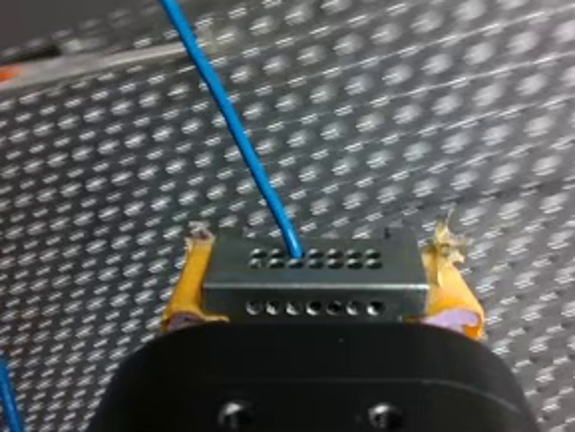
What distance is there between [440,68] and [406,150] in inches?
1.83

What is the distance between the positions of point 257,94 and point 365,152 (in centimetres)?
7.1

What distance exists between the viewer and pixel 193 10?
0.35 m

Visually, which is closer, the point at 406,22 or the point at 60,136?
the point at 406,22

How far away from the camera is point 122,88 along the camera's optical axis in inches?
14.78

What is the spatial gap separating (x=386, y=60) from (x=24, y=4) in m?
0.22

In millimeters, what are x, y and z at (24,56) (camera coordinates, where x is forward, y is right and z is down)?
(391, -165, -100)

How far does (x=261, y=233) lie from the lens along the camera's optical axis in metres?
0.38

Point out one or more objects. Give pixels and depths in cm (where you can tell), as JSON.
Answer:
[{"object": "blue cable", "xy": [229, 116]}, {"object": "table", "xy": [538, 132], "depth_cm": 30.8}, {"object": "connector", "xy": [311, 271]}]

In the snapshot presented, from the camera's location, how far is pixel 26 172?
1.384 ft

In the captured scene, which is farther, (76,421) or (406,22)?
(76,421)

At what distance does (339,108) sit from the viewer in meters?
0.34

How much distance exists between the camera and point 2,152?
0.42 m

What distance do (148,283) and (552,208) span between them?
0.27 m

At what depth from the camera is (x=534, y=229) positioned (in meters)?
0.32

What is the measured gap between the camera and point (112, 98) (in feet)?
1.25

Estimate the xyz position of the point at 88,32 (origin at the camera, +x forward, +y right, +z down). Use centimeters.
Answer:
(37.1, -11.9, -10.9)

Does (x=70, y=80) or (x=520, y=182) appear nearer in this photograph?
(x=520, y=182)
